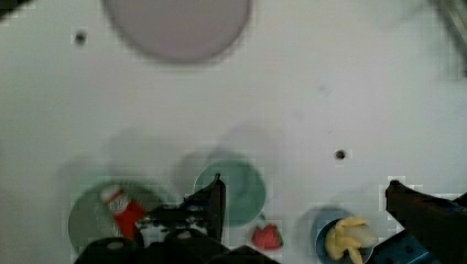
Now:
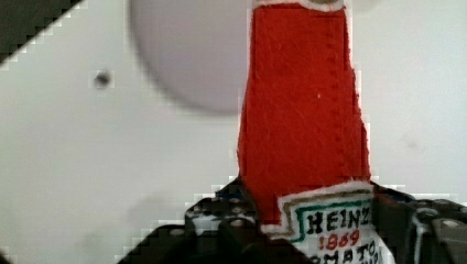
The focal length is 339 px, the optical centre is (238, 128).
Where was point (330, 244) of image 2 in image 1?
out of view
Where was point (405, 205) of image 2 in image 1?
on the gripper
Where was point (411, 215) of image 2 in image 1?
on the gripper
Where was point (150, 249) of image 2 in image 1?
on the gripper
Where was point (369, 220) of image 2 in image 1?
moved
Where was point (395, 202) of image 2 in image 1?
on the gripper
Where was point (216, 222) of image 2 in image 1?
on the gripper
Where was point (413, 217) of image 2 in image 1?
on the gripper
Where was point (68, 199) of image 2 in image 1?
hidden
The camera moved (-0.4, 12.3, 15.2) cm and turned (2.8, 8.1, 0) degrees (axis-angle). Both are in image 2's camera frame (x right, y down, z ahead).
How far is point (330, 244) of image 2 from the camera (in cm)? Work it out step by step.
In image 1: out of view, so can't triangulate
Estimated depth ≈ 13.9 cm
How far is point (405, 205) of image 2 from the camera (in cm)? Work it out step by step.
In image 1: it moves with the camera, so can't triangulate
Estimated depth ≈ 12.7 cm
